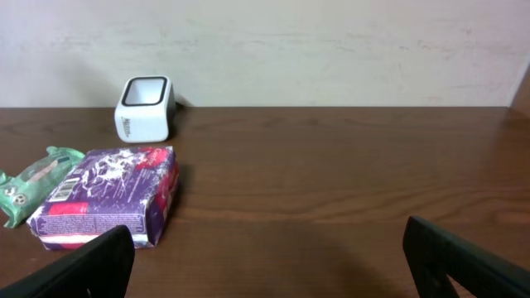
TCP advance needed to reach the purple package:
6.4 inches
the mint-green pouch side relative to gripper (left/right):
left
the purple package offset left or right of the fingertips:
left: 6.2 inches
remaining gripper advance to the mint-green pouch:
7.7 inches
